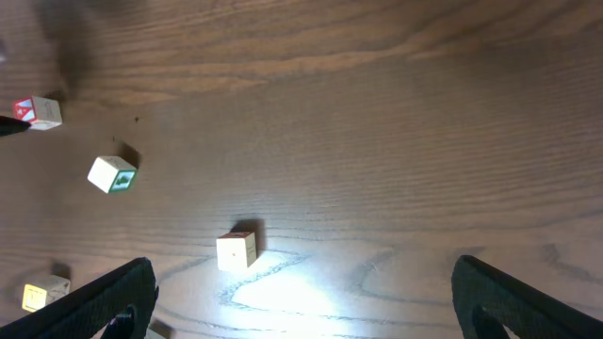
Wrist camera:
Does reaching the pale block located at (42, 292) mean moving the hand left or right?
left
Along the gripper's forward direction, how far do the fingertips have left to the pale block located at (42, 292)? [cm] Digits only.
18.0
